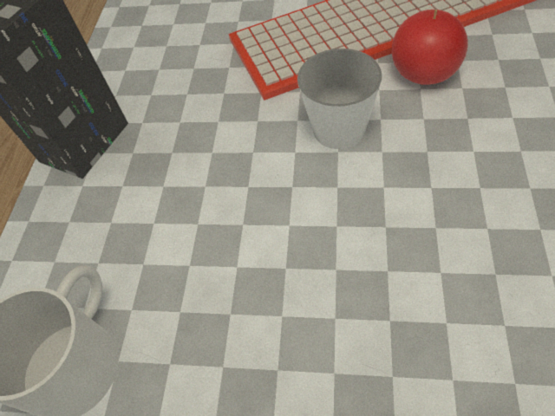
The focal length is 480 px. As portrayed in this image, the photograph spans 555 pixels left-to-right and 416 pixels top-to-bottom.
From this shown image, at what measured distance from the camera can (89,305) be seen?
430mm

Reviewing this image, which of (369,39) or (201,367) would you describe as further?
(369,39)

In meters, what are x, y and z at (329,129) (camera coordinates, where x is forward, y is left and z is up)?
(0.497, -0.054, 0.082)

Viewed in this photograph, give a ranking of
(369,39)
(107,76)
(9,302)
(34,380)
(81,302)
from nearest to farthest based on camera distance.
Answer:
(9,302) < (34,380) < (81,302) < (369,39) < (107,76)

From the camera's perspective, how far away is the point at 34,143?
52.1cm

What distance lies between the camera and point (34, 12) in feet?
1.39

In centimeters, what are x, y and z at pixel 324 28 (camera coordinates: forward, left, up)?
(62.0, -6.1, 23.4)

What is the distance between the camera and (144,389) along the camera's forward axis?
0.41 m

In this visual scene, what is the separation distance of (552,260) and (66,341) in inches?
17.67

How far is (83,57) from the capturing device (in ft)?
1.61

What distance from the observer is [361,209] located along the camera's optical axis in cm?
48.4

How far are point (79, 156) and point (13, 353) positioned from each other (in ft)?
0.71

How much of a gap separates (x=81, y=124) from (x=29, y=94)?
0.242ft

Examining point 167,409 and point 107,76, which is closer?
point 167,409

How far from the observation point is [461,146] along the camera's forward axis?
0.51 meters

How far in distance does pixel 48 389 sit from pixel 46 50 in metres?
0.30

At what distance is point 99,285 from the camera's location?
43.0cm
